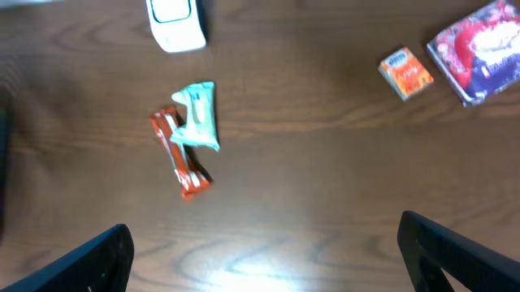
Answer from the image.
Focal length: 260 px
**Question:** Which object is farther from the gripper's fingertips in 3D space, the small orange box at x=406, y=74 or the packet?
**Answer:** the small orange box

**Question:** Without touching the camera, which way should the bar be moved sideways so that it's centred horizontally in the frame?
**Answer:** right

**Question:** with the bar as reference, is the small orange box at x=406, y=74 up or down in the image
**Answer:** up

